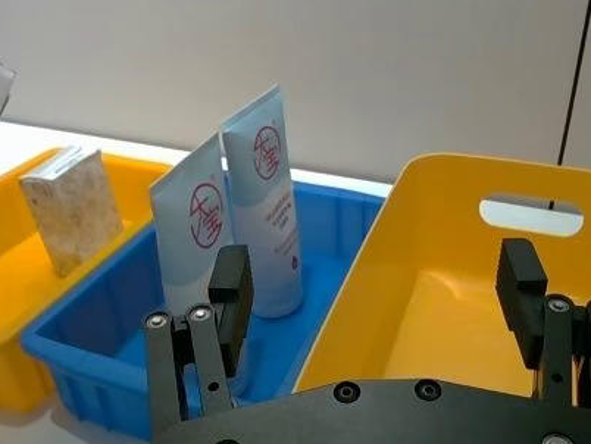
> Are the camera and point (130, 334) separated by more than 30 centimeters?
Yes.
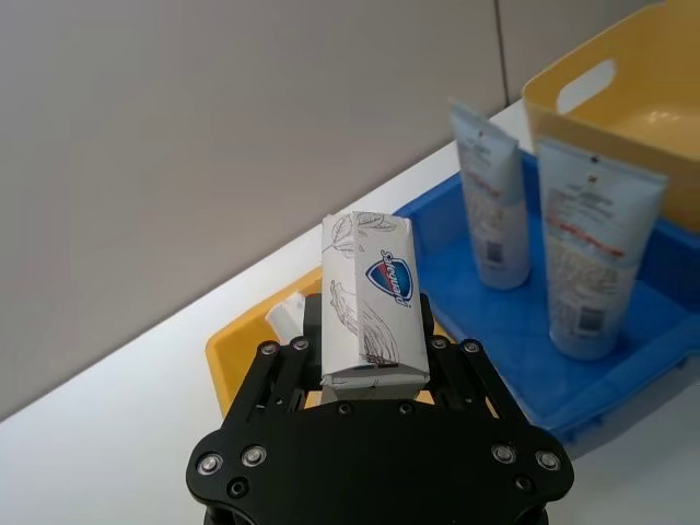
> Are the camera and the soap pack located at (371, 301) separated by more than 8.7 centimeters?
Yes.
